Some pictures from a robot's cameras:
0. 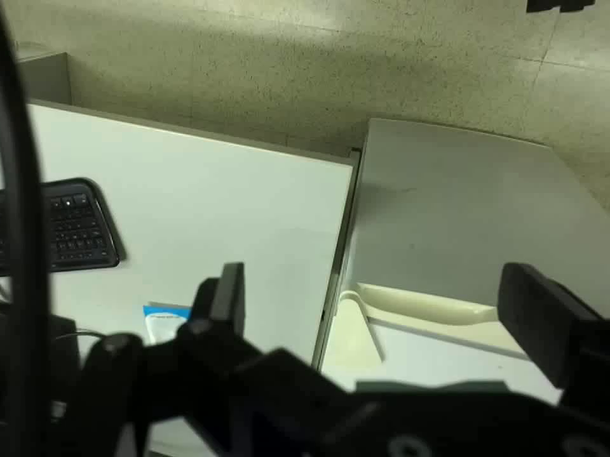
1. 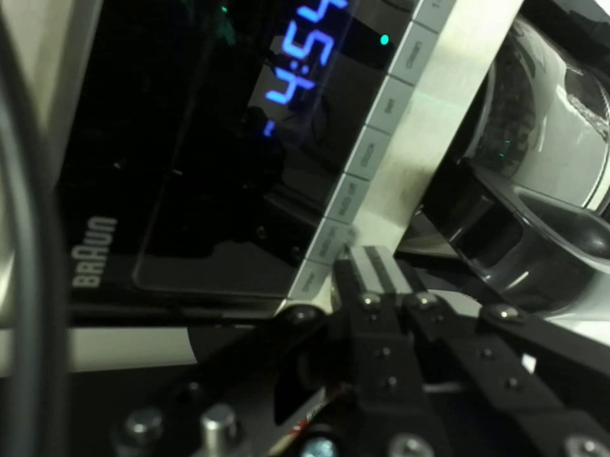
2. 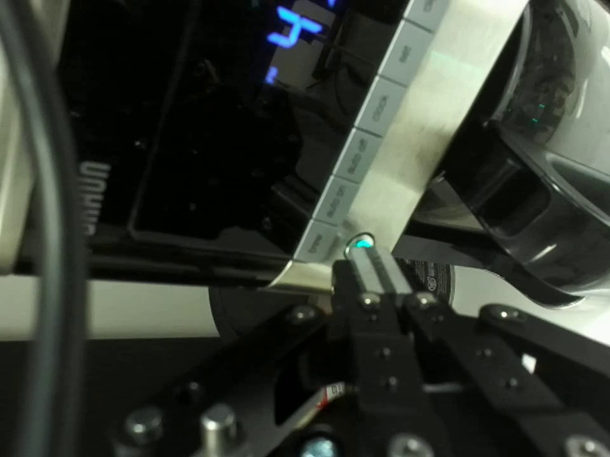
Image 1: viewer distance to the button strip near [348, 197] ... 153 mm.
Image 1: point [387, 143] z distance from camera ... 150 mm.
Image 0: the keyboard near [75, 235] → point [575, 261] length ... 811 mm.
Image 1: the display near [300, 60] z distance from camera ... 126 mm.
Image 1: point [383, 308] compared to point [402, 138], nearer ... Point [383, 308].
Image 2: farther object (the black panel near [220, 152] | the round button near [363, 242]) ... The round button.
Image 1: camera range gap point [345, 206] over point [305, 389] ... 30 mm.
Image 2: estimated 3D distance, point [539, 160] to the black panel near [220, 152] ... 117 mm.
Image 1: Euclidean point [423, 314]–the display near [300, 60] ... 76 mm.
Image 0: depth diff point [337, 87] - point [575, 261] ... 610 mm.
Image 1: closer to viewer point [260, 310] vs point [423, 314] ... Point [423, 314].
